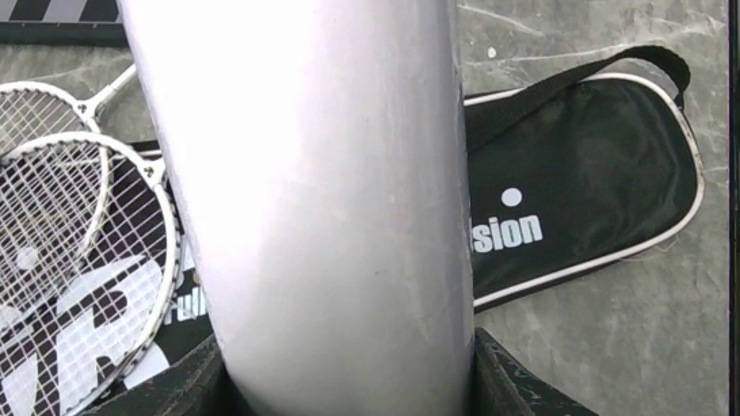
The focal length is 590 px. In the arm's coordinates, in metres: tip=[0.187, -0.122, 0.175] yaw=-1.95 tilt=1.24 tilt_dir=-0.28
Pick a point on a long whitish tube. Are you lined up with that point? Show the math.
Long whitish tube: at (293, 35)
Spot straight below the gripper: (366, 337)
Gap right in the picture ≈ 0.014 m (measured parallel to the ground, though from here the point appears left of the landing spot)
Gap up in the picture ≈ 0.025 m
Picture right, in the arm's axes = (cos(yaw), sin(yaw)) = (cos(-1.95), sin(-1.95)) = (-0.370, -0.929)
Picture up, in the arm's axes = (-sin(yaw), cos(yaw)) = (0.929, -0.370)
Move = gap right × picture right + gap up × picture up = 0.014 × (-0.370, -0.929) + 0.025 × (0.929, -0.370) = (0.018, -0.022) m
Target = tip + move = (0.187, -0.122) + (0.018, -0.022) = (0.205, -0.144) m
Distance to move = √(0.018² + (-0.022)²) = 0.028 m
Lined up (within 0.02 m)? 0.028 ≥ 0.02, so no
